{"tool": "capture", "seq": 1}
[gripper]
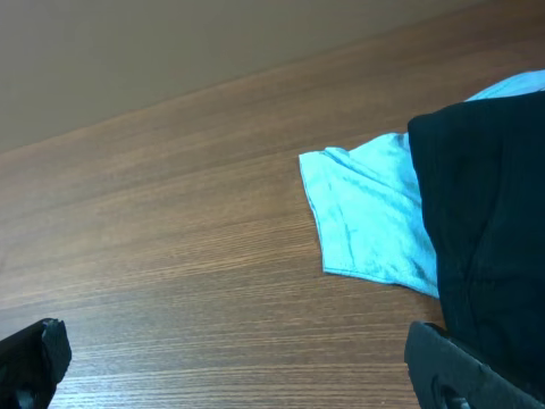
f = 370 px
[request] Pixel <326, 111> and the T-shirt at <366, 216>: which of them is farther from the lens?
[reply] Pixel <326, 111> lies farther out.
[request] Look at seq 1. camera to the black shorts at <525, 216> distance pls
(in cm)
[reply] Close to 24.0 centimetres.
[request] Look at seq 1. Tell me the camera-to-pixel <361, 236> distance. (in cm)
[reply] Looks like 29.4 centimetres.
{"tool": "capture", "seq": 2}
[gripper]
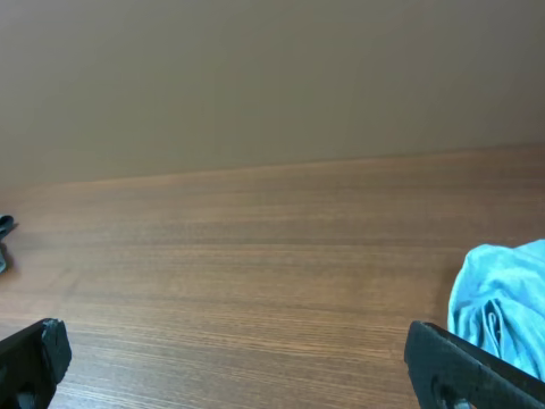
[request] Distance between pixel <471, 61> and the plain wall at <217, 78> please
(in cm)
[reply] Close to 35.4 centimetres.
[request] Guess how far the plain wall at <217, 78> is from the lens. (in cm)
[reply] Approximately 57.5 centimetres.
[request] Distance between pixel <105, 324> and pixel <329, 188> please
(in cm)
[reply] Estimated: 34.2 centimetres.
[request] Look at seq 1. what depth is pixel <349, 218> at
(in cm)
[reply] About 31.1 centimetres from the camera.
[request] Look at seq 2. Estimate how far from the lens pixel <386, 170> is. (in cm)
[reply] About 55.5 centimetres.
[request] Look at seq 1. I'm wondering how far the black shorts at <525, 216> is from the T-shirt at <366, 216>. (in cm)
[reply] Estimated: 10.3 centimetres.
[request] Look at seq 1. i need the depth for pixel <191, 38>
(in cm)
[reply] Around 53.6 centimetres.
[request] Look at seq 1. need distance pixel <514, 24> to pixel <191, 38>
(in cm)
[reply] Around 41.8 centimetres, point to point.
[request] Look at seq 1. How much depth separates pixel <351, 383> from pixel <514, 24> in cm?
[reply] Close to 24.7 centimetres.
